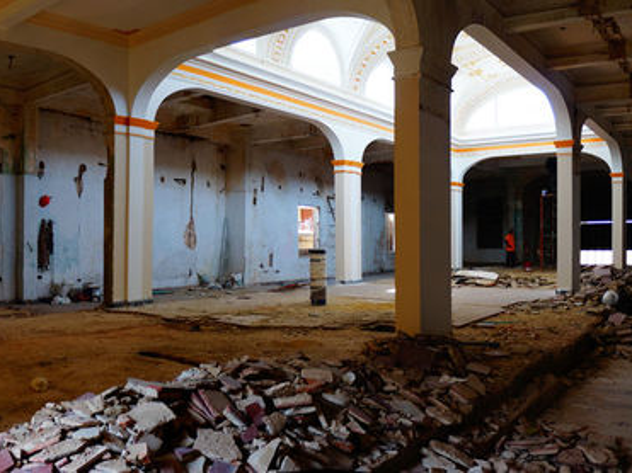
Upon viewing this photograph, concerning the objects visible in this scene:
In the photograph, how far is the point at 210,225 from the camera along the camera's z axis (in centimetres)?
1594

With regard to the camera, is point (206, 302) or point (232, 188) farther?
point (232, 188)

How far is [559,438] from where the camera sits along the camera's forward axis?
5010 mm

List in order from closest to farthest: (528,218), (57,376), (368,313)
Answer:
(57,376) → (368,313) → (528,218)

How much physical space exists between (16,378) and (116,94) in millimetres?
5606

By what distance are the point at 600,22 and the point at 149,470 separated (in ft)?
25.8

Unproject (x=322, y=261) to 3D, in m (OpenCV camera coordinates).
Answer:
(0.04, 0.38, 10.64)

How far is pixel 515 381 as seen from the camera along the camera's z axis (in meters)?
5.67

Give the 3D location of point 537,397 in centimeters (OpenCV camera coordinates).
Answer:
(164, 126, 583)

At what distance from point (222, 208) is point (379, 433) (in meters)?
12.8

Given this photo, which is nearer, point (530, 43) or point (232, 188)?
point (530, 43)

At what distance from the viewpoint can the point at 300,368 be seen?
4761 mm

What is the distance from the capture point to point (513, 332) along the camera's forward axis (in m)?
7.82

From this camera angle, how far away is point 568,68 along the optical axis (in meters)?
10.7

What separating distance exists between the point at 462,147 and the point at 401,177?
12526 mm

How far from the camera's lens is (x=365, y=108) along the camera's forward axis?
15.3 metres

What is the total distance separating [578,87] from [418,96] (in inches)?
267

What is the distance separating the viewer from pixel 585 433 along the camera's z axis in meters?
5.25

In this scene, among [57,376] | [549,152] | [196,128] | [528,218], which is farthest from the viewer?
[528,218]

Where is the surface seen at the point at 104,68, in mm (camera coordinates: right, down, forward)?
(-2934, -2358, 8974)

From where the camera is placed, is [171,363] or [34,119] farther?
[34,119]

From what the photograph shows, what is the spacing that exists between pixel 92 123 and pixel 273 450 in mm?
10941

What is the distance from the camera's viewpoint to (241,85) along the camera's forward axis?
37.7 ft
